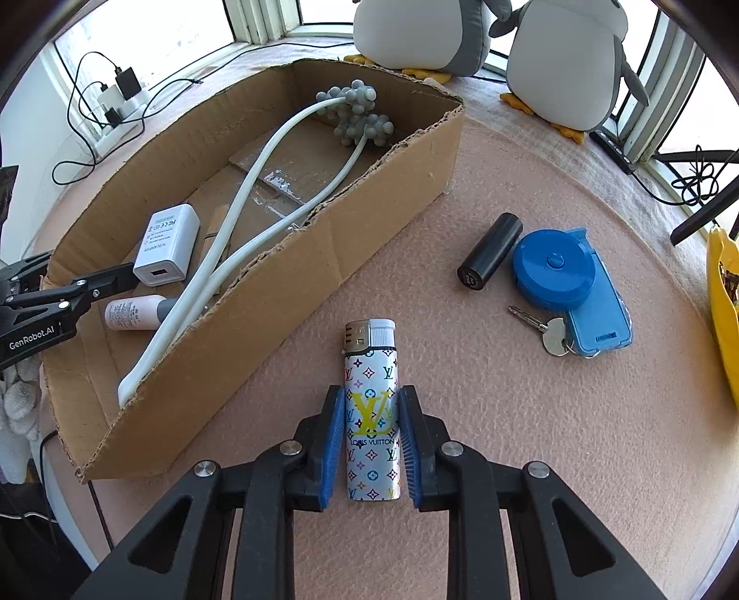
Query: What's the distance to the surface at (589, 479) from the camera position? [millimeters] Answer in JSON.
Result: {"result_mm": 105}
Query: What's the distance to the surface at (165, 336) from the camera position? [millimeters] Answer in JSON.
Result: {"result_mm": 111}
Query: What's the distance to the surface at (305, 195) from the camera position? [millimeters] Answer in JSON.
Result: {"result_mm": 161}
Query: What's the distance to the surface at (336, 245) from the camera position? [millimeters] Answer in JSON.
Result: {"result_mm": 109}
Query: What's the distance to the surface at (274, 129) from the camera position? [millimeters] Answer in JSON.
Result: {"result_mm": 196}
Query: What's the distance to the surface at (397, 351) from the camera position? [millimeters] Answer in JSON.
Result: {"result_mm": 136}
